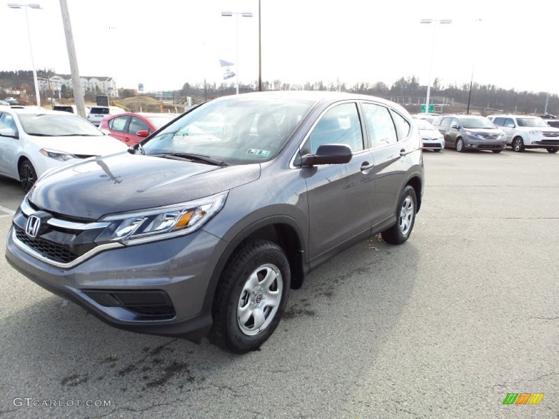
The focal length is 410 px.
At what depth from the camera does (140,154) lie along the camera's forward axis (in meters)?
3.46

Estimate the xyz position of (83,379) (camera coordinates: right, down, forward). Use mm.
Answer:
(-1196, 1042, 2521)

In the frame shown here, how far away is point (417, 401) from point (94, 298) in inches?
77.4

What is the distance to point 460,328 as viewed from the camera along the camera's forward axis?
326 centimetres

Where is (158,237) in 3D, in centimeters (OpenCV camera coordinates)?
(-68, 16, 230)

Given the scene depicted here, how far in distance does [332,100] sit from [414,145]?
177 cm

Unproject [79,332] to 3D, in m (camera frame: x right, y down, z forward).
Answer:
(-1.46, 0.90, 3.02)

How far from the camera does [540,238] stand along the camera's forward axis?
5742 millimetres

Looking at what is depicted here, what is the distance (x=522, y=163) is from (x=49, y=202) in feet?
54.7

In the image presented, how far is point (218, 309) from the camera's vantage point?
256cm

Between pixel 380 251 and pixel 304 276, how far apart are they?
2031mm

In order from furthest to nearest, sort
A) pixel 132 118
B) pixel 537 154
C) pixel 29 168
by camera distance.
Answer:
pixel 537 154
pixel 132 118
pixel 29 168

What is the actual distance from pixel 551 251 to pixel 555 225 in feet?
5.18

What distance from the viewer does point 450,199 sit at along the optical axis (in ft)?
26.6

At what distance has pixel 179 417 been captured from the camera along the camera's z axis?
7.39 feet

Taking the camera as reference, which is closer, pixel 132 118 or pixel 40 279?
pixel 40 279

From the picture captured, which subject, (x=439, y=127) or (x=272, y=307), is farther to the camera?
(x=439, y=127)

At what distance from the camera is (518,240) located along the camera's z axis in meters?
5.61

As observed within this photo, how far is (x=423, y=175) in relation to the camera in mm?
5301

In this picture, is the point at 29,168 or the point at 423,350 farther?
the point at 29,168

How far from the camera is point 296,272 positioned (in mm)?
3229

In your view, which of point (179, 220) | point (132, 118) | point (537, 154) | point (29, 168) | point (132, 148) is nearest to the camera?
point (179, 220)

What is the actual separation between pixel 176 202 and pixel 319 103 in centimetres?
175
